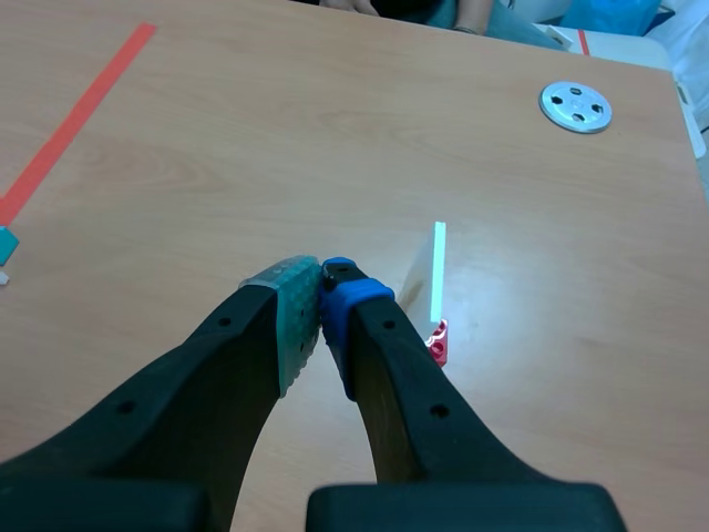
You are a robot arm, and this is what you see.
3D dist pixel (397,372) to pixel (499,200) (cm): 33.6
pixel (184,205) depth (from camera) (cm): 36.0
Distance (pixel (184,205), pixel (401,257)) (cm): 18.5
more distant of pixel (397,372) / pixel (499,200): pixel (499,200)
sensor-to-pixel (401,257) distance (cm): 34.8
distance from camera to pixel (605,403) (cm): 30.2
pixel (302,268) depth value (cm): 12.0
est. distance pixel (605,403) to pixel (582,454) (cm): 4.1
